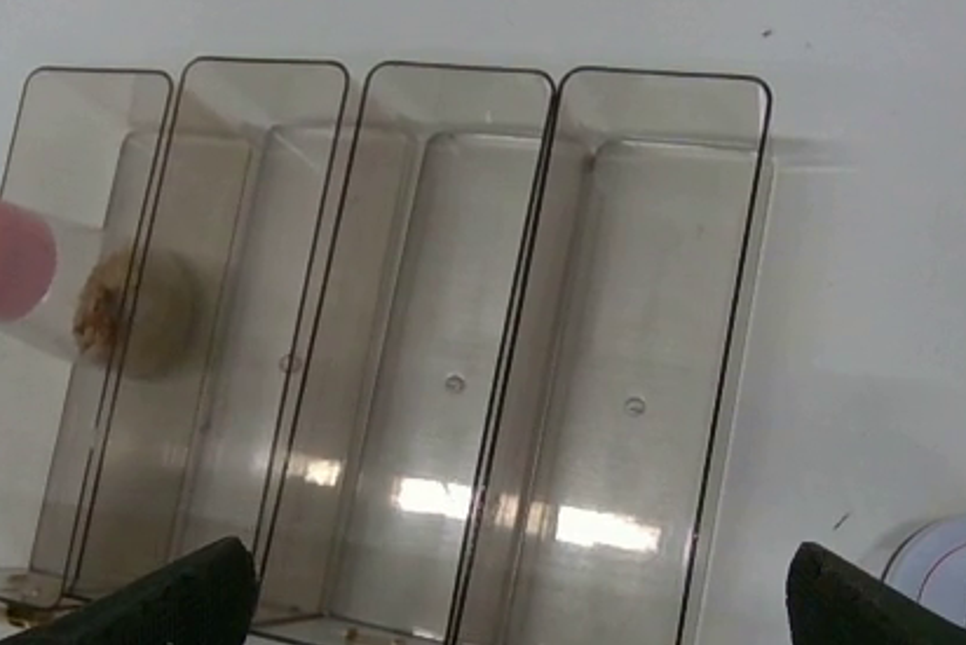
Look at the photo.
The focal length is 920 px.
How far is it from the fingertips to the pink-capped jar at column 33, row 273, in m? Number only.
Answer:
0.286
